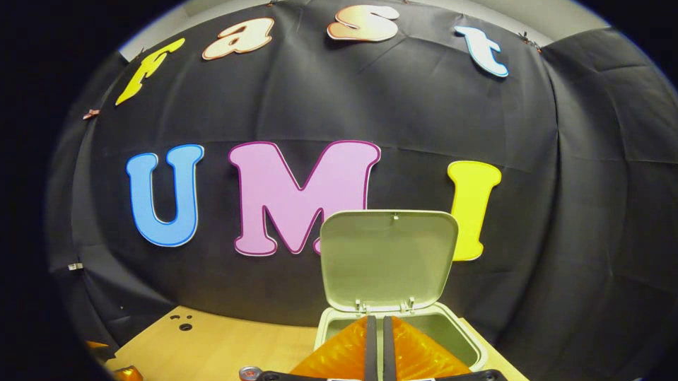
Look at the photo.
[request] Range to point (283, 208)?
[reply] ~50.9 centimetres.
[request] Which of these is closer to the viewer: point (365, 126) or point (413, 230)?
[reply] Point (413, 230).
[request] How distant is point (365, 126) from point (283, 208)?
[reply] ~27.5 centimetres.
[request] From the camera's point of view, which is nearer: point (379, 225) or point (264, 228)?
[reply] Point (379, 225).
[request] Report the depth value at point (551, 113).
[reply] ~46.7 centimetres.
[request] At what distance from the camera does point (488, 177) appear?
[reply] ~48.1 centimetres.
